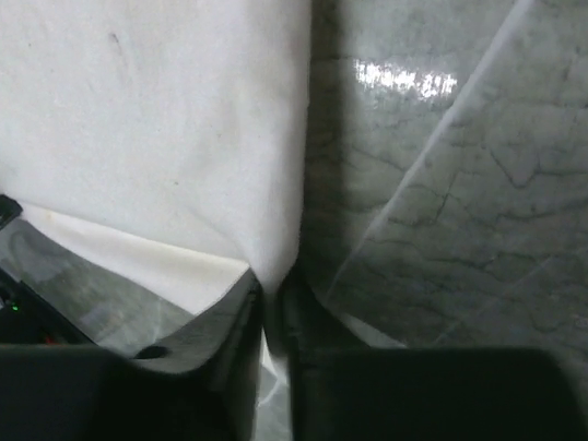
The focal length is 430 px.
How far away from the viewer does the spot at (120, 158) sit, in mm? 168 mm
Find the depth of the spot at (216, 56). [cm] 10.9 cm
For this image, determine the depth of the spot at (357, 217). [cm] 11.9 cm
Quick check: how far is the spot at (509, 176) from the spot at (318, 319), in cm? 5.0 cm
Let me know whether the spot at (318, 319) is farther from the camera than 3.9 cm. Yes
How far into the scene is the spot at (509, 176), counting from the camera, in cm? 8.8 cm
